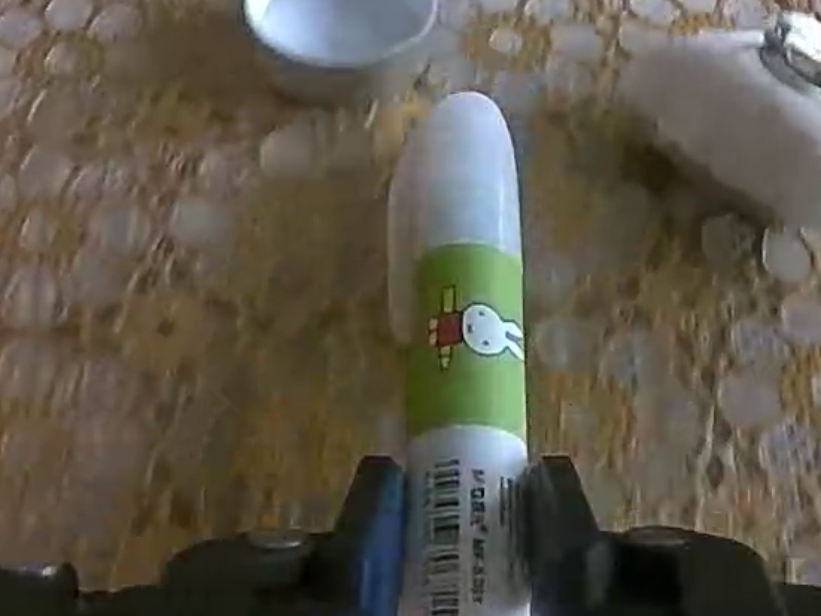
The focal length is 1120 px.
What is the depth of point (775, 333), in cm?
20.7
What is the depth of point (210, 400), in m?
0.187
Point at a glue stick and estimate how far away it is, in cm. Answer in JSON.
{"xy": [453, 211], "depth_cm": 18.1}
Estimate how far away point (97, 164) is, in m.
0.215
